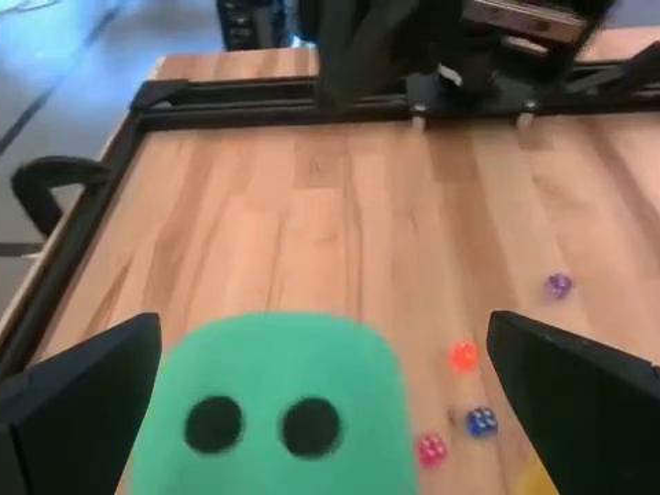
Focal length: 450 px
Along the viewing direction, how far away is the spot at (x=607, y=282) (m)? Leave out the unit.

0.347

Out of the spot at (x=217, y=99) and the spot at (x=4, y=387), which one is the farther away?

spot at (x=217, y=99)

Looking at this photo, what's the depth of the spot at (x=94, y=322) (m)? Leave out the unit.

0.336

i need the depth for the spot at (x=473, y=301)
[m] Leave out the unit.

0.340

